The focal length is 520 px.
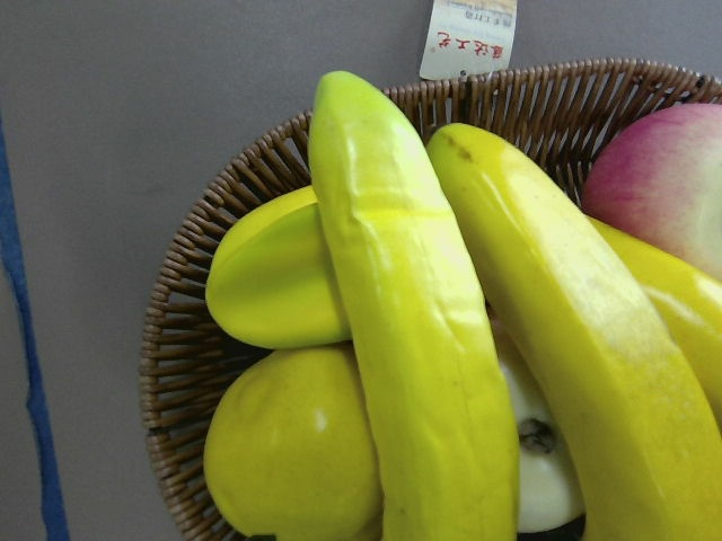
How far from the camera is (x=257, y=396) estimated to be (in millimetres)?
181

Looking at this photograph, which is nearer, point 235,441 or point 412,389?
point 412,389

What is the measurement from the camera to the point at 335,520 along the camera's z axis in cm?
16.8

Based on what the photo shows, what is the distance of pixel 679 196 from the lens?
0.18 m

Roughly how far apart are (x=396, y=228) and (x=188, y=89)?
0.16m

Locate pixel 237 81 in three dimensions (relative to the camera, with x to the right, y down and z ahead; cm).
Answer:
(-6.1, -9.1, 25.4)

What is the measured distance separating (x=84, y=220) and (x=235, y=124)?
3.28 inches

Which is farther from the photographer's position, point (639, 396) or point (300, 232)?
point (300, 232)

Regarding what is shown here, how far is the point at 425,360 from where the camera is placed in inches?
5.29

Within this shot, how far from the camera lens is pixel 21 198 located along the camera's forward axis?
0.792 ft

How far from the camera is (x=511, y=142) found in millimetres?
241

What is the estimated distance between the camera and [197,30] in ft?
0.84

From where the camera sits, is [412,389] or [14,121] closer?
[412,389]

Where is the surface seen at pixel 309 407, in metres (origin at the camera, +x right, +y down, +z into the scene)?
(-0.017, 0.045, 0.170)

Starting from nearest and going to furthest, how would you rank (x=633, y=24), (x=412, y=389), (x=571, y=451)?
(x=412, y=389), (x=571, y=451), (x=633, y=24)

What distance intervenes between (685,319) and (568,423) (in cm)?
5.2

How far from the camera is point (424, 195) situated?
0.15 metres

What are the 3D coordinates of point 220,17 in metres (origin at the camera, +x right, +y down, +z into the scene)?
(-0.070, -0.124, 0.257)

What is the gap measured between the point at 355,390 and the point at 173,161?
148 millimetres

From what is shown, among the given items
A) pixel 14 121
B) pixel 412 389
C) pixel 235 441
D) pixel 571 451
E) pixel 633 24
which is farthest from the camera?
pixel 633 24

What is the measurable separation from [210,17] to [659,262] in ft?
0.75

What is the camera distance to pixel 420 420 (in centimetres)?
13.3
